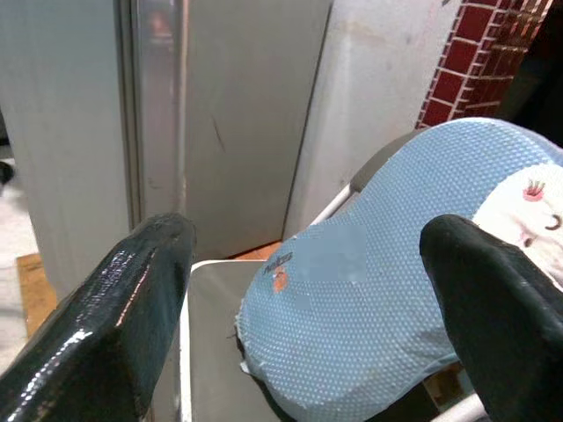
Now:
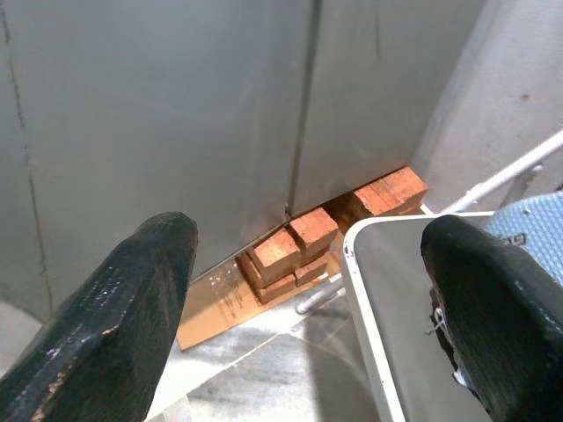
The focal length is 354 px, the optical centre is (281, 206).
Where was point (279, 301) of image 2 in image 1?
hidden
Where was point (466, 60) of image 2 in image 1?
[305, 157]
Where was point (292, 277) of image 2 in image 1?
hidden
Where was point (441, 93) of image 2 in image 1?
[291, 181]
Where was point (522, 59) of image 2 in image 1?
[336, 156]
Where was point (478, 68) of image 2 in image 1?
[313, 163]
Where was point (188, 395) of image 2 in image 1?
out of view
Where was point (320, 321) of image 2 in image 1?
hidden
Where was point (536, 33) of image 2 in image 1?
[339, 140]
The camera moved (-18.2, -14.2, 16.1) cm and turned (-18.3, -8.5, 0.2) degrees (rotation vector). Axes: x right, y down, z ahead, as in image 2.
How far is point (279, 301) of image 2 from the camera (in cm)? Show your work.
Match in image 1: hidden, so can't triangulate
Estimated depth ≈ 89.6 cm
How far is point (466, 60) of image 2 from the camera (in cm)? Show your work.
Match in image 1: (305, 157)
Lens distortion: small
Corrected for the turn = (305, 157) rotated by (18.3, 8.5, -0.2) degrees = (364, 29)
Shift in x = 364 − 466 = -102 px
Pixels from centre = 364 − 281 = 83 px
Depth = (focal length × move right − pixels from centre × move ahead) / shift = (354 × (-18.2) − 83 × 16.1) / (-102) = (-6442.8 − 1336.3) / (-102) = -7779.1 / (-102) = 76.3 cm
